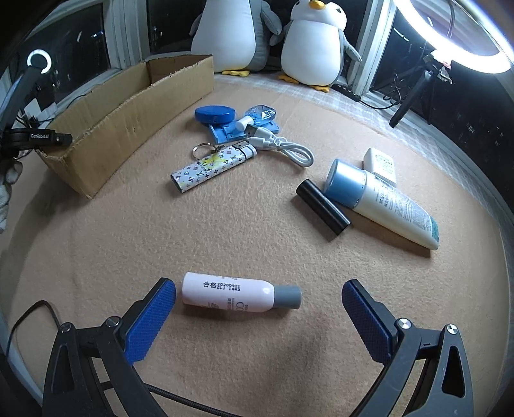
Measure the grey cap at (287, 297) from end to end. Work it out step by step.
Physical size: about 1.4 cm
Endpoints: (287, 308), (288, 284)
Apparent size = sqrt((288 - 287)^2 + (308 - 284)^2) = 24 px
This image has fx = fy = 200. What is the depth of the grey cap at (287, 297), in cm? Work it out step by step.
Depth = focal length * physical size / apparent size = 200 * 1.4 / 24 = 11.7 cm
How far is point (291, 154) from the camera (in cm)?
18.3
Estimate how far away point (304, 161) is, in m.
0.18
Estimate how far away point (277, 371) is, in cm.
9.8
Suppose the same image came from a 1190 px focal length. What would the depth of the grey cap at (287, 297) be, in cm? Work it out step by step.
Depth = focal length * physical size / apparent size = 1190 * 1.4 / 24 = 69.4 cm
